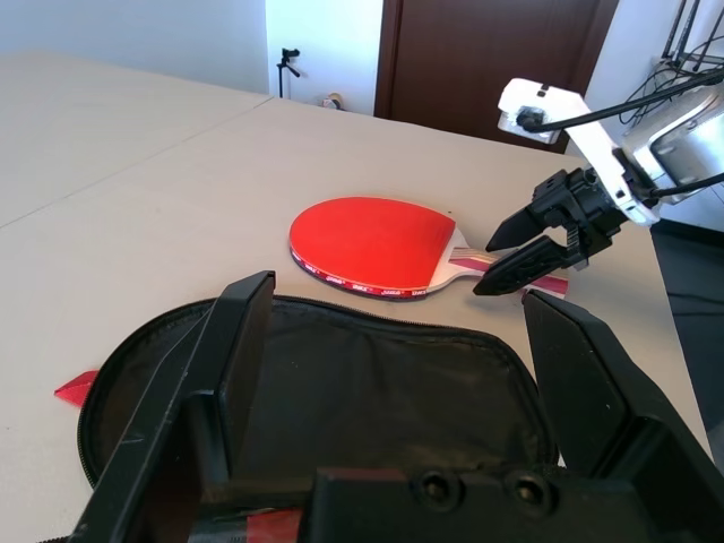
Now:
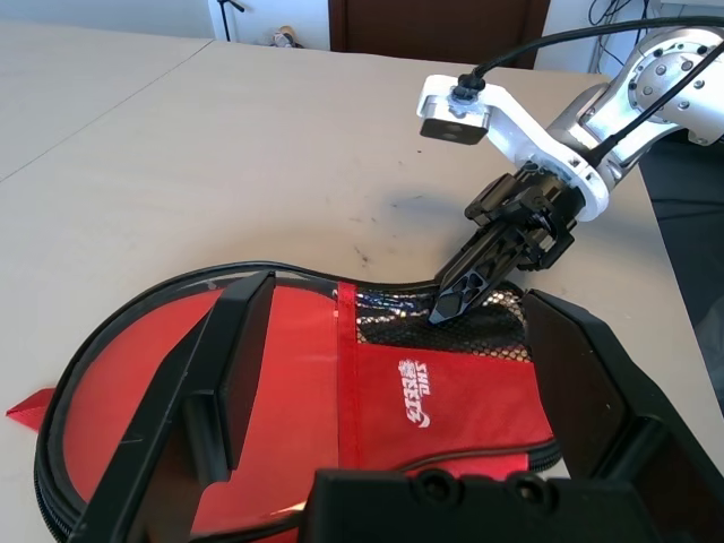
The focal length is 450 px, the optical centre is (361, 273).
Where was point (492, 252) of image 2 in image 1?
moved
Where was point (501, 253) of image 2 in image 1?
moved
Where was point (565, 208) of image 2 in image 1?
moved
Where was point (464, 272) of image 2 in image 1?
moved
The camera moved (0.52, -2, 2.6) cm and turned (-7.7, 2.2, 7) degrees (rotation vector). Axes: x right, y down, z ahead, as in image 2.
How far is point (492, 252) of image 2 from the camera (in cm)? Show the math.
Match in image 1: it moved, so can't triangulate
Estimated depth ≈ 28.9 cm
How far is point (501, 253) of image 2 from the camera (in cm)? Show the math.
Match in image 1: it moved, so can't triangulate
Estimated depth ≈ 29.0 cm
